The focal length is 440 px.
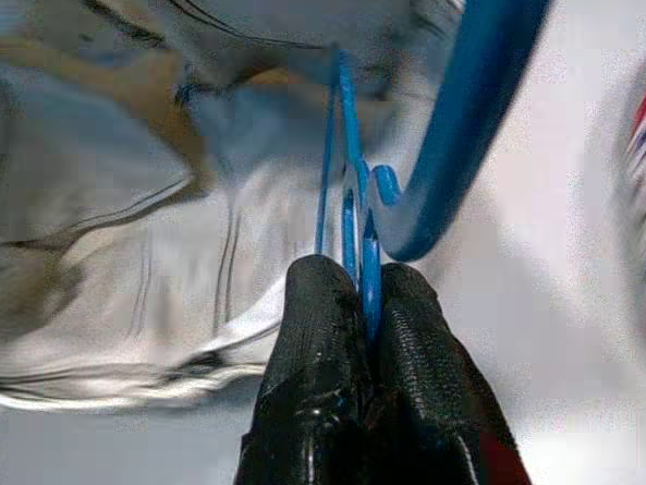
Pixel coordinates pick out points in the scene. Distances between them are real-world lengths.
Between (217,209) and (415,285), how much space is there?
25.5 cm

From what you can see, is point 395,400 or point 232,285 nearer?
point 395,400

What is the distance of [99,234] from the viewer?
0.307 metres

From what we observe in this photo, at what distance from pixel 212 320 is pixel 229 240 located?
0.210ft

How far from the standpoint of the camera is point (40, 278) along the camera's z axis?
0.291m

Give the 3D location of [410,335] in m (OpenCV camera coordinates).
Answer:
(0.013, 0.014, 0.069)

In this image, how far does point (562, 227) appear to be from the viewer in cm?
23.9

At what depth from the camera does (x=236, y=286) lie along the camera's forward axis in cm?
27.8

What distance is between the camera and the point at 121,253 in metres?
0.302

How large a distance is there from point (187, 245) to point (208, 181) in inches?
1.87

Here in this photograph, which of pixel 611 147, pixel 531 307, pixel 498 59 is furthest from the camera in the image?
pixel 611 147

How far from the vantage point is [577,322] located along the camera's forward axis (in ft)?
0.634

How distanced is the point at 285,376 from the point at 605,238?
21.8 centimetres

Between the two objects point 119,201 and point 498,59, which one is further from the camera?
point 119,201

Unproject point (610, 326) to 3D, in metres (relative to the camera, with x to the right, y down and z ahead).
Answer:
(0.121, 0.035, 0.186)

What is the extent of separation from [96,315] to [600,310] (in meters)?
0.275

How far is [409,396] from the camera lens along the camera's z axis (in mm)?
61

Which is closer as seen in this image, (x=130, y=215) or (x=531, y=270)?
(x=531, y=270)

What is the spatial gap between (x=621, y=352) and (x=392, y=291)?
0.149 meters

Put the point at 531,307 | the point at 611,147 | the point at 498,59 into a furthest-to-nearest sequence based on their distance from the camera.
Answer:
1. the point at 611,147
2. the point at 531,307
3. the point at 498,59

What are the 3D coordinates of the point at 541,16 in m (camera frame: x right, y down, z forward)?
(0.032, -0.033, 0.063)

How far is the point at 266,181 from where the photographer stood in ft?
1.057

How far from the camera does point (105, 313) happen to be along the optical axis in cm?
27.6
